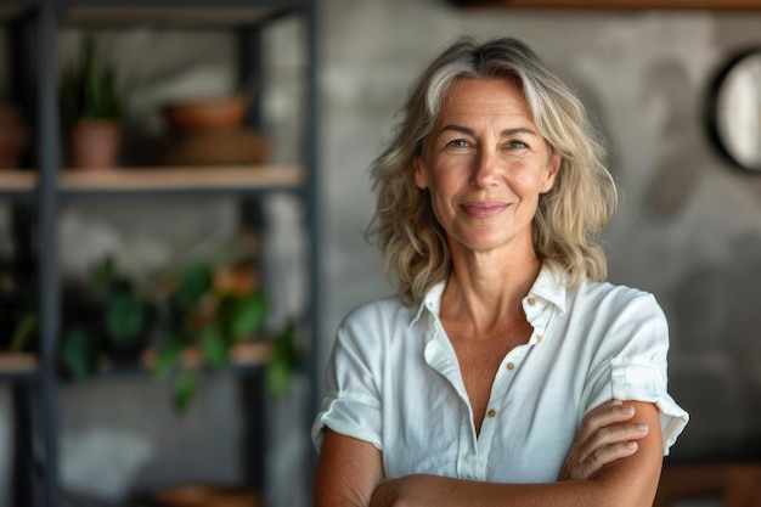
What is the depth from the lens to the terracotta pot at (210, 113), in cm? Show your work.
Opposite edges: (165, 115), (248, 106)
True size parallel to the image plane: about 25.5 cm
Apparent size = sqrt((248 - 165)^2 + (115 - 106)^2) = 83 px
Focal length: about 1280 px
Distance = focal length * true size / apparent size = 1280 * 25.5 / 83 = 393.3 cm
